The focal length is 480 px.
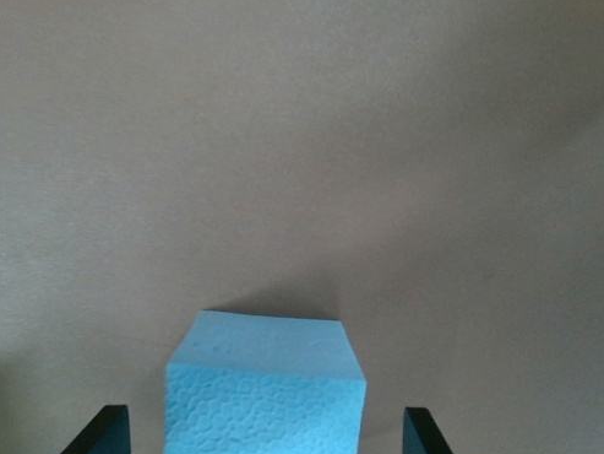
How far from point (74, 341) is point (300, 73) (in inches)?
5.62

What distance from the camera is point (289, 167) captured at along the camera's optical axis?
0.191 metres

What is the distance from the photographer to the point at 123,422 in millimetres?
143

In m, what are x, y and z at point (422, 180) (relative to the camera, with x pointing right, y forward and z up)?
(0.048, 0.193, 0.018)

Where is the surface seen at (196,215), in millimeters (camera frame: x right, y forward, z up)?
(-42, 191, 5)

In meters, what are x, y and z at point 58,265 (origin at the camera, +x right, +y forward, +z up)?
(-0.099, 0.190, -0.016)

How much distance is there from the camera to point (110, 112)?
186 millimetres

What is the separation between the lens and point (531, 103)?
0.632ft

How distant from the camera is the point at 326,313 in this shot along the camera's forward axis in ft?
0.644

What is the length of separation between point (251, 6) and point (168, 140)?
6.0cm

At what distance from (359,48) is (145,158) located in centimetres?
9.4

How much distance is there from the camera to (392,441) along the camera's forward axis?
0.202 metres

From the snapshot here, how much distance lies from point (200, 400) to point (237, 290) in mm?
64

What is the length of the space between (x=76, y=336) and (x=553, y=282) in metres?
0.201

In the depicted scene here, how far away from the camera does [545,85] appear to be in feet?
0.631

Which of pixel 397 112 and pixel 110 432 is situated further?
pixel 397 112

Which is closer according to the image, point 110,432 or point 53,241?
point 110,432

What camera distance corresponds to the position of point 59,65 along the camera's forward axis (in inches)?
7.21

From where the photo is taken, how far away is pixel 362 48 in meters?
0.188
